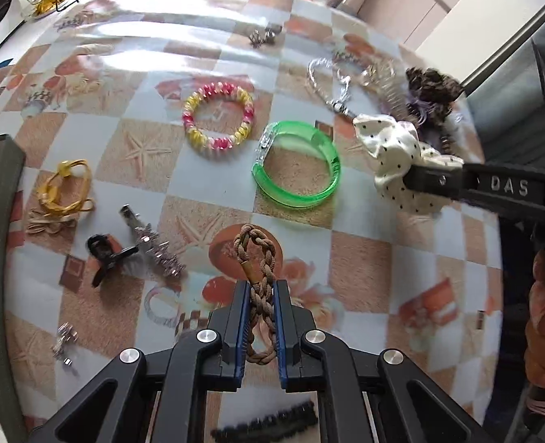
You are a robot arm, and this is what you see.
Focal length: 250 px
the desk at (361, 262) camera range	8 inches.
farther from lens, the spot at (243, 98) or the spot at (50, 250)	The spot at (243, 98).
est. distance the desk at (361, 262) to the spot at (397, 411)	6 inches.
